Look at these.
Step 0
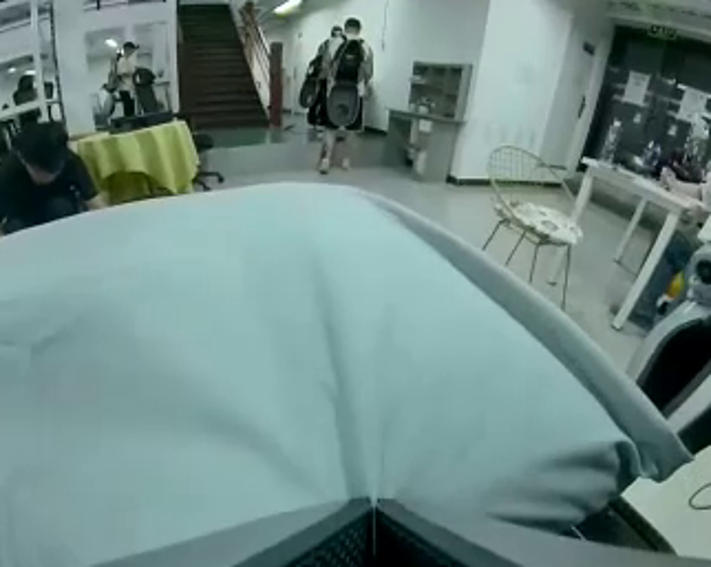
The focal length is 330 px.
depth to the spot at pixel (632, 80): 3.59 m
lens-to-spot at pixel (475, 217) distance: 2.79 m
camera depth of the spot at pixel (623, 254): 2.51 m
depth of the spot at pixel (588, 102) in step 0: 4.04 m
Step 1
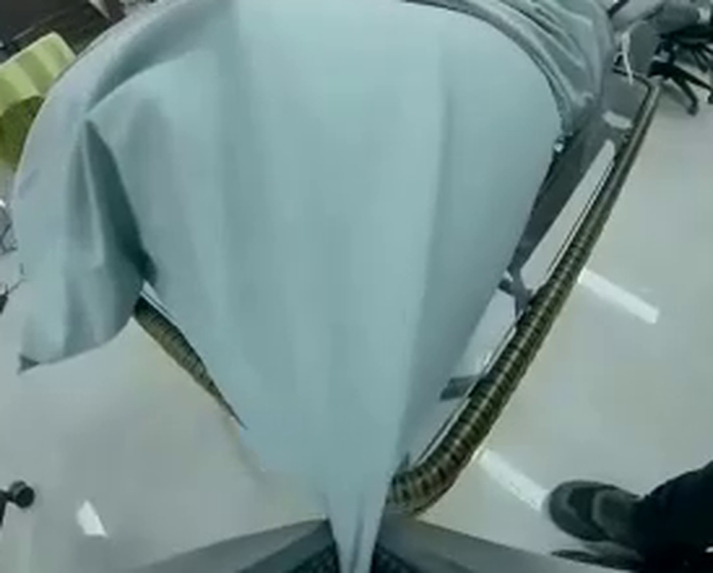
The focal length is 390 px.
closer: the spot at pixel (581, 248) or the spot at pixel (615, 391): the spot at pixel (581, 248)
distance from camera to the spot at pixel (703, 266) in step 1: 1.06 m
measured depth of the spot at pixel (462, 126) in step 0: 3.46 m
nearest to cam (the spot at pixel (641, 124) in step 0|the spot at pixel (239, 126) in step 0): the spot at pixel (641, 124) in step 0
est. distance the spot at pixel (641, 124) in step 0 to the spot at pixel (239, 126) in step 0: 6.06 m
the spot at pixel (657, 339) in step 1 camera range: 0.91 m
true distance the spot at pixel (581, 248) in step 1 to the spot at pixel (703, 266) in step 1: 1.23 m
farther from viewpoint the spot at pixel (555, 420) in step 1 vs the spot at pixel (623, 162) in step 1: the spot at pixel (555, 420) in step 1
